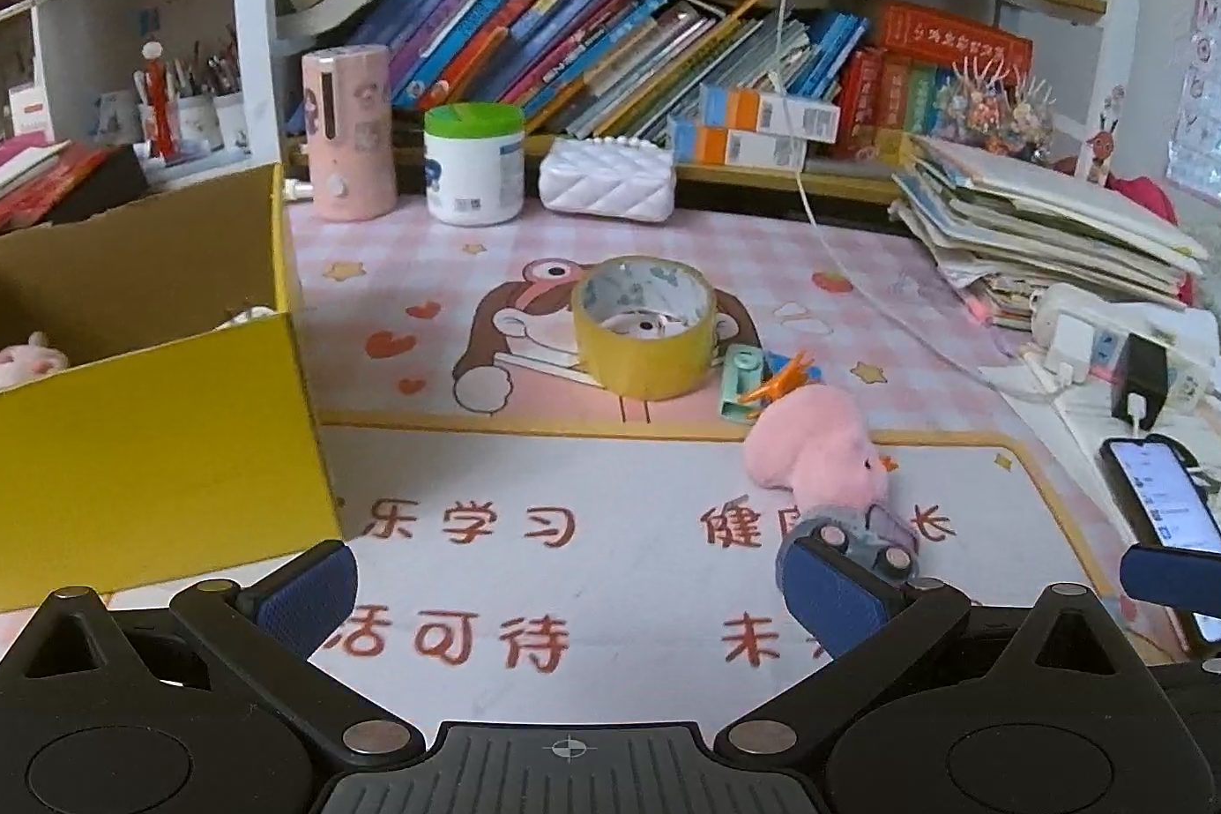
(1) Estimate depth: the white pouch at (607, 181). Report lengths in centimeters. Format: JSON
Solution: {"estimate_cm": 59}
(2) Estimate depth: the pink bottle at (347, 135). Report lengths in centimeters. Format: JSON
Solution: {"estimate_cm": 56}
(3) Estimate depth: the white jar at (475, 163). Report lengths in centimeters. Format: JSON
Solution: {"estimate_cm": 56}
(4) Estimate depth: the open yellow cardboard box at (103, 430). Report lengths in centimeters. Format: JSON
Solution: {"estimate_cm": 21}
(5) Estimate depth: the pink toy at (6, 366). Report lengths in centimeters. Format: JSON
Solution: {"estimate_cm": 27}
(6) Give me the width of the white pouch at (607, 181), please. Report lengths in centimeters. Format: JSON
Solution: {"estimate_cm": 13}
